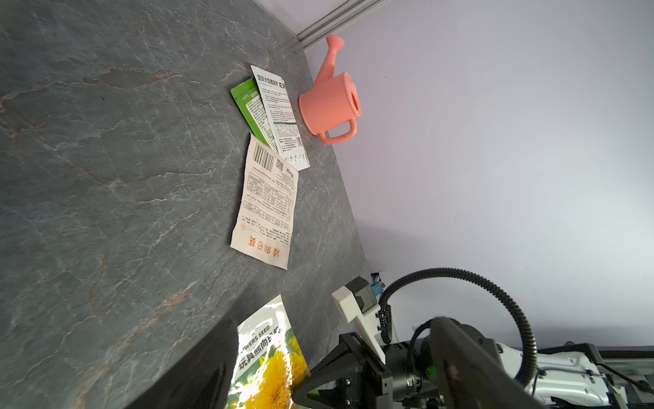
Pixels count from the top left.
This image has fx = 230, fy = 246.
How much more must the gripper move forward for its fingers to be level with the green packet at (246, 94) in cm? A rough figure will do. 32
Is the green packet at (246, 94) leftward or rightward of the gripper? left
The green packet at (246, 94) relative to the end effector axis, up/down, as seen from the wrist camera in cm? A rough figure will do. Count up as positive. 7
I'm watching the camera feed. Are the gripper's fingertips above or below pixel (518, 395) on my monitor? above
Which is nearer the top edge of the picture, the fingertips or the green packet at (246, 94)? the green packet at (246, 94)
